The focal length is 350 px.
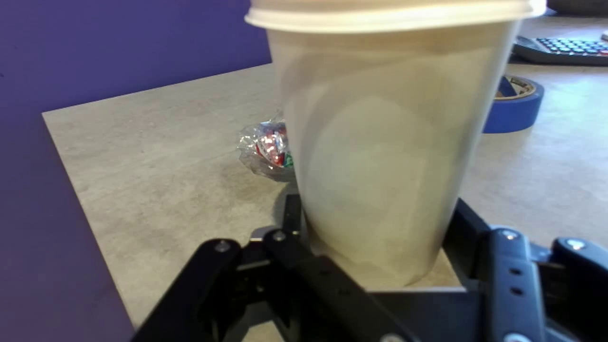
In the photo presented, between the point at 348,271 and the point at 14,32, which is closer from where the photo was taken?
the point at 348,271

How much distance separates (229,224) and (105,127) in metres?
0.207

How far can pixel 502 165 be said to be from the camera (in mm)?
224

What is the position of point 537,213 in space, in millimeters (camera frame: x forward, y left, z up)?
(180, -120, -21)

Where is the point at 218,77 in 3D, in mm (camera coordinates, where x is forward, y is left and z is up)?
(449, 113, 124)

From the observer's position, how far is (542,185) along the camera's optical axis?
20.4 centimetres

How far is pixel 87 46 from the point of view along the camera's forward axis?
0.364 metres

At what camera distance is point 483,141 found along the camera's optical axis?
0.842ft

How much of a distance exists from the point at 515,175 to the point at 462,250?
103 millimetres

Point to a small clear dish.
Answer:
(266, 149)

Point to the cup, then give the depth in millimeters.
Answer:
(380, 142), 97 millimeters

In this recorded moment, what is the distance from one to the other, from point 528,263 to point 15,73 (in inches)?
17.00

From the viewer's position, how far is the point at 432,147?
9.8cm

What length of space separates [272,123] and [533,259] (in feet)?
0.541

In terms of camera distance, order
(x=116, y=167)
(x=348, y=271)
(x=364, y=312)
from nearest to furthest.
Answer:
1. (x=364, y=312)
2. (x=348, y=271)
3. (x=116, y=167)

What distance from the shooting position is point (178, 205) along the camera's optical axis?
201 mm

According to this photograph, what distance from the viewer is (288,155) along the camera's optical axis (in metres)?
0.210

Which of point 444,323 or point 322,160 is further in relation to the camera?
point 322,160

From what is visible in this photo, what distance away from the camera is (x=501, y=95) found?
31.7cm
